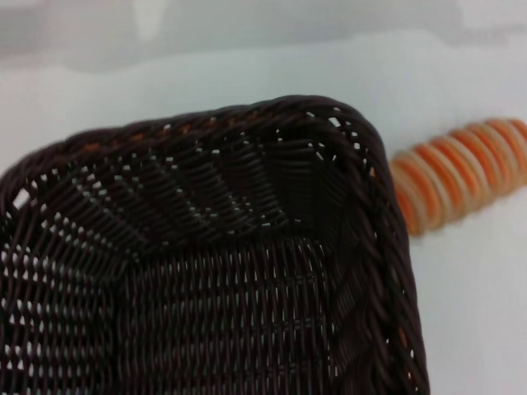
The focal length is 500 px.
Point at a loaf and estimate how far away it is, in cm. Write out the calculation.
Location: (448, 186)
Edge pixels: (449, 131), (480, 209)
Span in the image = sqrt((480 - 449)^2 + (209 - 131)^2) = 84 px
True span ≈ 6.5 cm
Distance from the camera = focal length * true span / span in the image = 500 * 6.5 / 84 = 38.7 cm
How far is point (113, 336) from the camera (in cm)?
37.7
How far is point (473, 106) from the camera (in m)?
0.418
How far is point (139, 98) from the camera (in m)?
0.444
